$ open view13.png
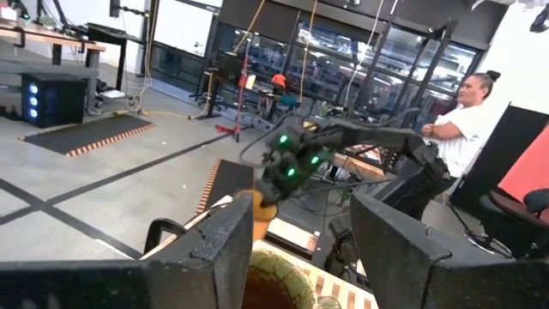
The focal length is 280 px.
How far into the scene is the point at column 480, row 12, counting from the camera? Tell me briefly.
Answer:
14.5ft or so.
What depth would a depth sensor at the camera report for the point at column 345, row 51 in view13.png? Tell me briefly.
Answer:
I'd estimate 15.9ft.
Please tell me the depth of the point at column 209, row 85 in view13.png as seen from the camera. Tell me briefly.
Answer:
Approximately 17.0ft.
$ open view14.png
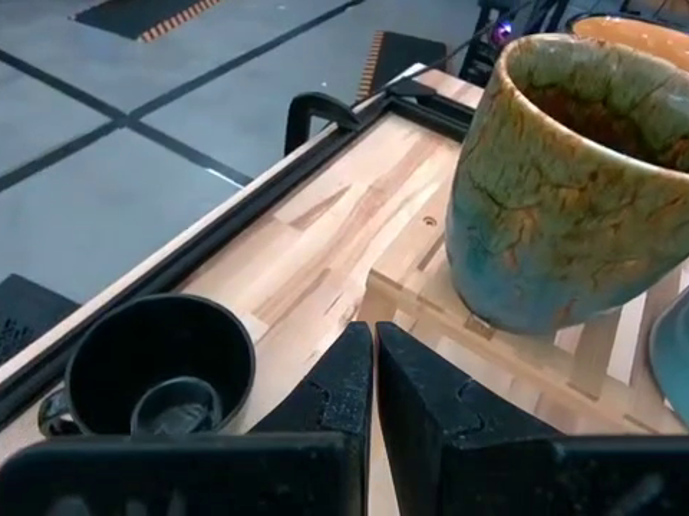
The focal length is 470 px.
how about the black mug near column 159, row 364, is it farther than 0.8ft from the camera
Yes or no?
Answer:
Yes
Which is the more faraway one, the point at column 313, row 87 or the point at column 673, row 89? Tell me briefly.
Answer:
I'd go with the point at column 313, row 87.
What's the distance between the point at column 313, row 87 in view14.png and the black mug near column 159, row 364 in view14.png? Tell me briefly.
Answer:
Just about 8.2ft.
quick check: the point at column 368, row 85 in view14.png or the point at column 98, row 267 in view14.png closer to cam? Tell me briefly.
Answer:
Closer: the point at column 98, row 267 in view14.png
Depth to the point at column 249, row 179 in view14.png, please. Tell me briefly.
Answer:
Close to 6.5ft.
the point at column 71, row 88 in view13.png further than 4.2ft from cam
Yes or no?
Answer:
Yes
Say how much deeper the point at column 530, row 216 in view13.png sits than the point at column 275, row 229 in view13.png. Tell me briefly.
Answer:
Just about 4.8ft.
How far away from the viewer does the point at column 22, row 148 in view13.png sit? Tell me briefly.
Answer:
Close to 8.3ft.
